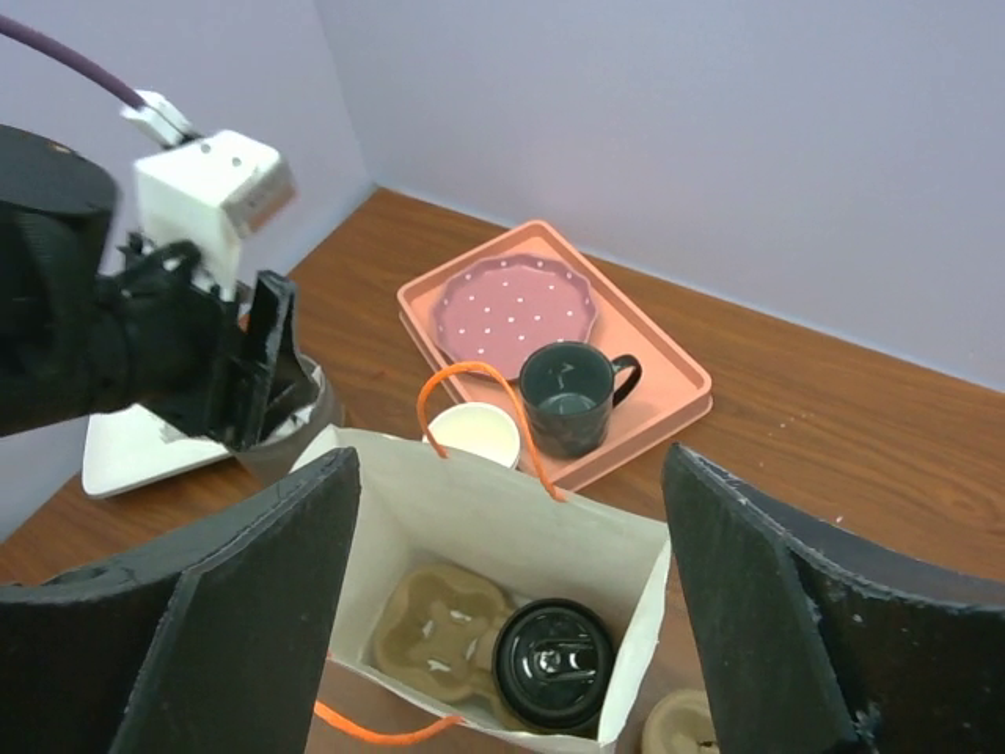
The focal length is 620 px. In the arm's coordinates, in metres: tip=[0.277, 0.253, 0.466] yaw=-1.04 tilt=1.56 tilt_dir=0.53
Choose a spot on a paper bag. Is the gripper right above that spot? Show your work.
Paper bag: at (465, 511)
Where the gripper would land: (567, 728)
Offset right in the image ≈ -0.060 m
Offset up in the image ≈ 0.119 m
Image right, in the arm's axes = (cos(yaw), sin(yaw)) = (cos(-1.04), sin(-1.04)) = (0.506, -0.862)
Image up, in the arm's axes = (-sin(yaw), cos(yaw)) = (0.862, 0.506)
Move = offset right × image right + offset up × image up = -0.060 × (0.506, -0.862) + 0.119 × (0.862, 0.506) = (0.072, 0.112) m
New position = tip + move = (0.277, 0.253) + (0.072, 0.112) = (0.349, 0.365) m
Length of the move = √(0.072² + 0.112²) = 0.133 m
Lined up (within 0.02 m)? 0.133 ≥ 0.02, so no
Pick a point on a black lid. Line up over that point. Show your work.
Black lid: at (553, 666)
Where the gripper would land: (567, 728)
Offset right in the image ≈ -0.007 m
Offset up in the image ≈ 0.037 m
Image right, in the arm's axes = (cos(yaw), sin(yaw)) = (cos(-1.04), sin(-1.04)) = (0.506, -0.862)
Image up, in the arm's axes = (-sin(yaw), cos(yaw)) = (0.862, 0.506)
Move = offset right × image right + offset up × image up = -0.007 × (0.506, -0.862) + 0.037 × (0.862, 0.506) = (0.028, 0.025) m
New position = tip + move = (0.277, 0.253) + (0.028, 0.025) = (0.305, 0.278) m
Length of the move = √(0.028² + 0.025²) = 0.038 m
Already lined up (within 0.02 m)? 0.038 ≥ 0.02, so no
